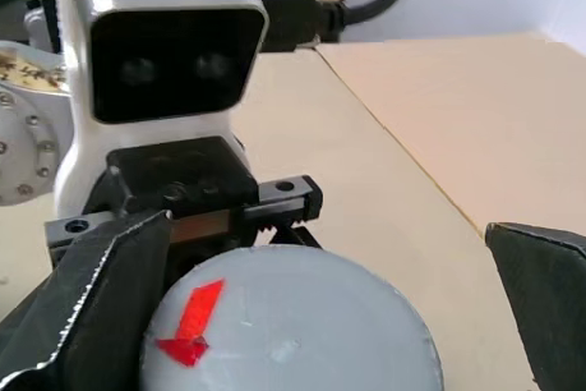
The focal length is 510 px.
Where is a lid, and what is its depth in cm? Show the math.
Location: (290, 369)
Endpoints: (146, 333), (441, 389)
Size in pixels = sqrt((441 - 146)^2 + (389 - 333)^2) = 300 px
Actual size: about 4.9 cm
Distance from the camera = focal length * actual size / size in pixels = 510 * 4.9 / 300 = 8.3 cm
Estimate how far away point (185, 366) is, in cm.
7.8
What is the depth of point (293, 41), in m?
0.15
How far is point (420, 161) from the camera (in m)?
0.48
